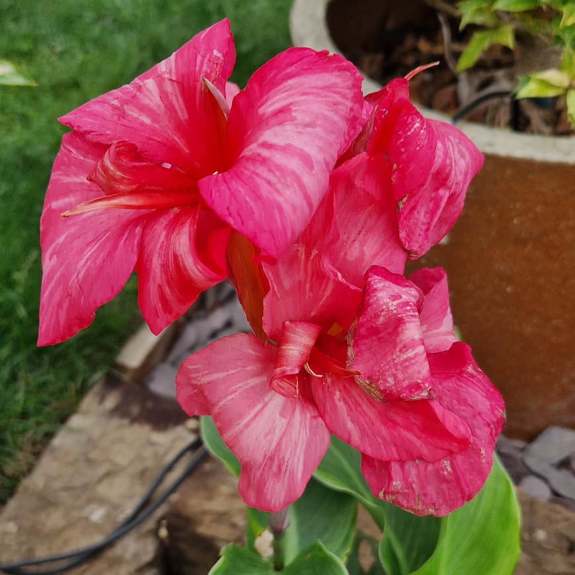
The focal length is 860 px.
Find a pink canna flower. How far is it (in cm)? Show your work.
Position in the image: (345, 362)
Opposite edges: (338, 169), (377, 494)
Size in pixels = √((377 - 338)² + (494 - 169)²) = 327 px
Physical size ≈ 11.2 cm
Depth = focal length · physical size / size in pixels = 860 · 11.2 / 327 = 29.5 cm
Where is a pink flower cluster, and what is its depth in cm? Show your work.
Position in the image: (286, 265)
Opposite edges: (127, 86), (478, 490)
Size in pixels = √((478 - 127)² + (490 - 86)²) = 535 px
Physical size ≈ 18.2 cm
Depth = focal length · physical size / size in pixels = 860 · 18.2 / 535 = 29.3 cm
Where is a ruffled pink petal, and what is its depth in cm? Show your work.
Position in the image: (284, 145)
Opposite edges: (244, 234), (326, 51)
Size in pixels = √((326 - 244)² + (234 - 51)²) = 201 px
Physical size ≈ 6.3 cm
Depth = focal length · physical size / size in pixels = 860 · 6.3 / 201 = 27.0 cm
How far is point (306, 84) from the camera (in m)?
0.279
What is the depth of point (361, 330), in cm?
28.2
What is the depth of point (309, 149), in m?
0.270
